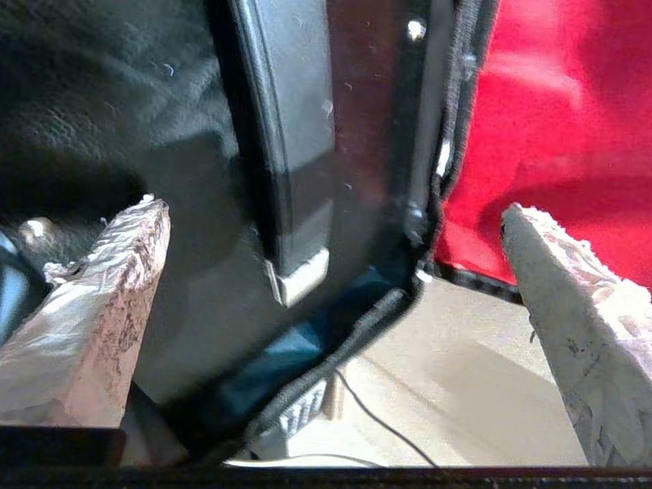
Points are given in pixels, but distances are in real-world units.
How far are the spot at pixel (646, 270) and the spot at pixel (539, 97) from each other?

8.8 cm

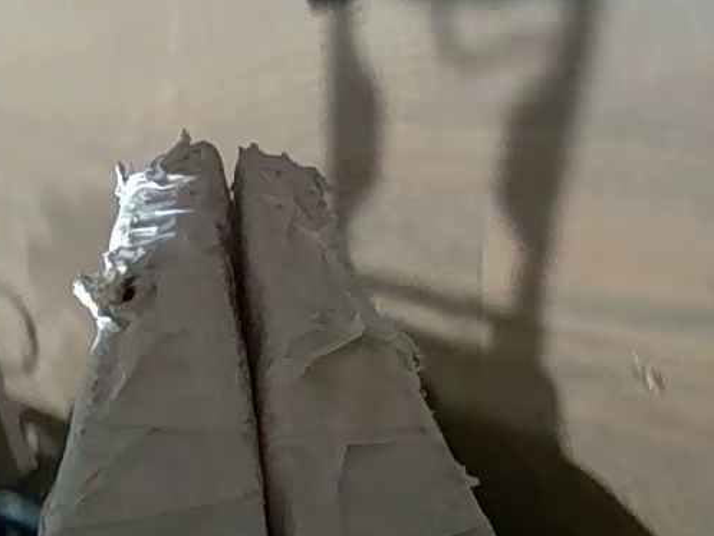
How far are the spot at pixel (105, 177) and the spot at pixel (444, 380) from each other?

22.0 cm

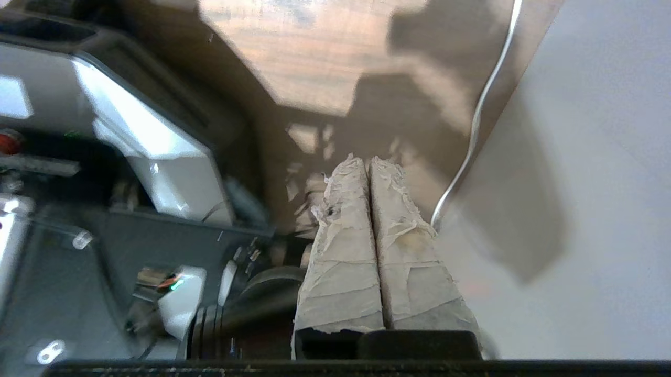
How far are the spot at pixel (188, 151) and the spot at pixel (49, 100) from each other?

13.5 cm

